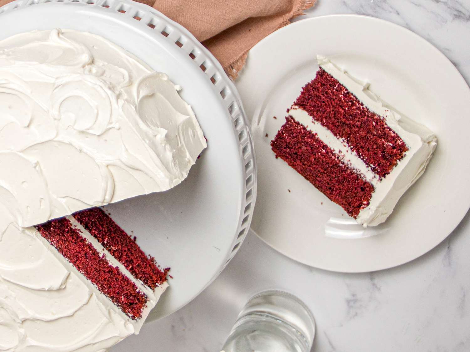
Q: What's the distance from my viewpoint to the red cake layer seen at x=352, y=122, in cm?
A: 51 cm.
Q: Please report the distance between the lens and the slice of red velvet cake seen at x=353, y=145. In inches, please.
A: 20 in.
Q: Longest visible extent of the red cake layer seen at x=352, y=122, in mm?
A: 103 mm.
